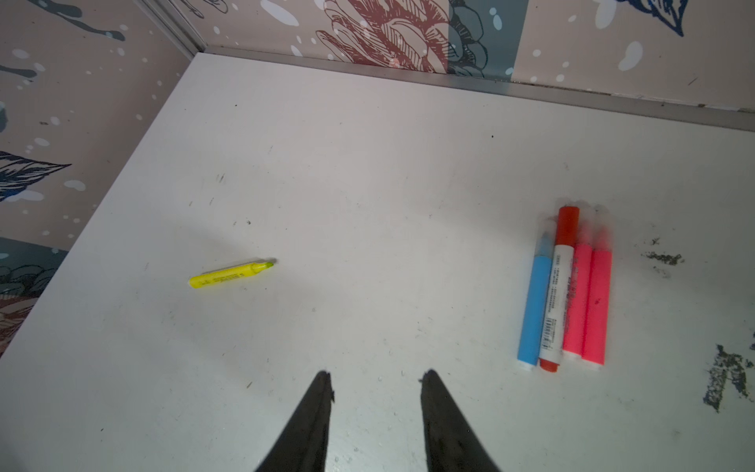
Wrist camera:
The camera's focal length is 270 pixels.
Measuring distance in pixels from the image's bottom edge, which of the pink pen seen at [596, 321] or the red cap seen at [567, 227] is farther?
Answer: The red cap
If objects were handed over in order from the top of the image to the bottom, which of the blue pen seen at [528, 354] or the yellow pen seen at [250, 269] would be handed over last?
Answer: The blue pen
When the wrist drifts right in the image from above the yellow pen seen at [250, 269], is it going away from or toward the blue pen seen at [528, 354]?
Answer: Toward
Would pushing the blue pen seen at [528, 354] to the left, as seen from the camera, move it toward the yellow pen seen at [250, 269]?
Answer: Yes
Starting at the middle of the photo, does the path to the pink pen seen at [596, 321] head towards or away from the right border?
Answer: Towards
